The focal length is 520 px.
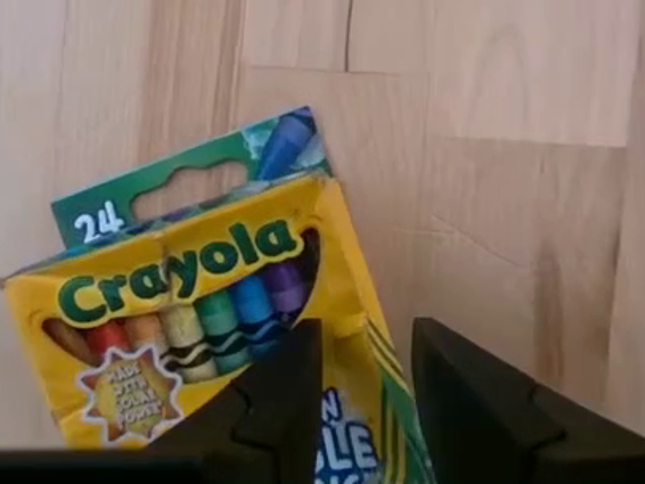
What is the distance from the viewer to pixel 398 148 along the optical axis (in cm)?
12.2

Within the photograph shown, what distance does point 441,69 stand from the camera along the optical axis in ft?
0.396

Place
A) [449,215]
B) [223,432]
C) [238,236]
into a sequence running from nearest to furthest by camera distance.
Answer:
[223,432] < [238,236] < [449,215]

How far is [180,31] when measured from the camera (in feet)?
0.416

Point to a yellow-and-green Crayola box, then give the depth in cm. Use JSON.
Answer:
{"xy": [207, 320], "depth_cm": 9.8}

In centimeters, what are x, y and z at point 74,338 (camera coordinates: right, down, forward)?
(-4.7, 1.8, 9.8)

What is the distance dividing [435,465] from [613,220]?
2.76 inches

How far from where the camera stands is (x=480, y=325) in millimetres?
121

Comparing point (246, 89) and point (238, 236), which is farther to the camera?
point (246, 89)

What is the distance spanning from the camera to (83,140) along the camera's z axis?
0.130 m

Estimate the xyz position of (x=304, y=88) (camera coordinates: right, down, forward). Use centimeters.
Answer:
(-0.4, -3.7, 12.4)

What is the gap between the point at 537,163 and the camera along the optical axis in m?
0.119

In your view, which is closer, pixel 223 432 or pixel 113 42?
pixel 223 432

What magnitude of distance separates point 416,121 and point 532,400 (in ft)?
0.239

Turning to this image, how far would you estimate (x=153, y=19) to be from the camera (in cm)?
12.7

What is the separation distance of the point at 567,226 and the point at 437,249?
3.0 cm

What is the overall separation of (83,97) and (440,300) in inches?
3.97

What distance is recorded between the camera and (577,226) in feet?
0.389
